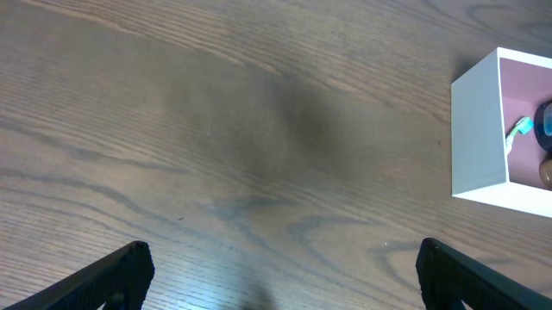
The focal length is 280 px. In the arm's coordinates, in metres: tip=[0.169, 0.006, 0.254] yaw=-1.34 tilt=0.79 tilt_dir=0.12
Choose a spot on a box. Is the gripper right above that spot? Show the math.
Box: pixel (493, 80)
Going straight down, the gripper lands at: (252, 250)
Error right in the image ≈ 0.298 m
Error up in the image ≈ 0.210 m
Image right, in the arm's axes = (cos(yaw), sin(yaw)) = (cos(-1.34), sin(-1.34)) = (0.229, -0.973)
Image up, in the arm's axes = (-sin(yaw), cos(yaw)) = (0.973, 0.229)
Move = error right · image right + error up · image up = 0.298 · (0.229, -0.973) + 0.210 · (0.973, 0.229) = (0.273, -0.242) m
Target = tip + move = (0.169, 0.006) + (0.273, -0.242) = (0.442, -0.236) m
Length of the move = √(0.273² + (-0.242)²) = 0.365 m
Lined up (within 0.02 m)? 0.365 ≥ 0.02, so no
